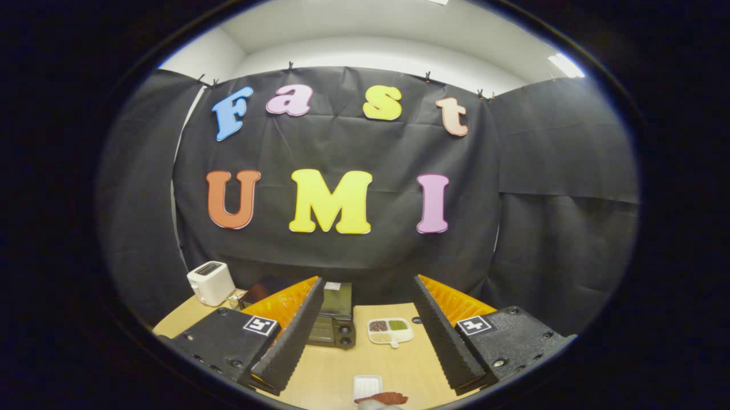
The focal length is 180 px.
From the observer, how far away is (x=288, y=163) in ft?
2.415

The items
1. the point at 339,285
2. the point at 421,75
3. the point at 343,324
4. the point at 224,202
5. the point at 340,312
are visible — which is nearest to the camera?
the point at 343,324

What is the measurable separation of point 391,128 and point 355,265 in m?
0.735

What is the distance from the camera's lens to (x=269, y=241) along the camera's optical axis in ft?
2.363

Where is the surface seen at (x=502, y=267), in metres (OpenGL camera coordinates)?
(0.719, -0.375, -0.751)

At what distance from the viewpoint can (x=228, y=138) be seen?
2.151 ft

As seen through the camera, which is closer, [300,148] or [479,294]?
[300,148]

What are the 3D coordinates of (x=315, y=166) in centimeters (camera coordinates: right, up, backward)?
(-23.8, 20.9, -76.0)

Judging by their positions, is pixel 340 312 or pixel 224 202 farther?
pixel 224 202

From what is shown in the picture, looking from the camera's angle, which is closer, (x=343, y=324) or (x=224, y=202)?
(x=343, y=324)

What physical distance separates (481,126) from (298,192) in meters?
1.062

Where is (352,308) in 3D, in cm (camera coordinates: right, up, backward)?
(-5.0, -33.2, -44.9)

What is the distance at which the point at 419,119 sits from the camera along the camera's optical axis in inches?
31.27

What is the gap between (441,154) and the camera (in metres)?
0.808

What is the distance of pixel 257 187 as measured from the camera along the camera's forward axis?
71.1 centimetres

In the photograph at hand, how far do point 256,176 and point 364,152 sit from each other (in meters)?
0.511

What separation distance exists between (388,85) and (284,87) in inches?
22.17

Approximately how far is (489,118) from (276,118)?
1200mm

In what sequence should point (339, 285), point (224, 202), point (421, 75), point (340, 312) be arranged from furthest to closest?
point (421, 75) → point (224, 202) → point (339, 285) → point (340, 312)

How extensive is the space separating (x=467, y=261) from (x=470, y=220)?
0.246 meters

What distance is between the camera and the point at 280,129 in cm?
71.2

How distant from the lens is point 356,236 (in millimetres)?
784

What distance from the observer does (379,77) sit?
74.6cm
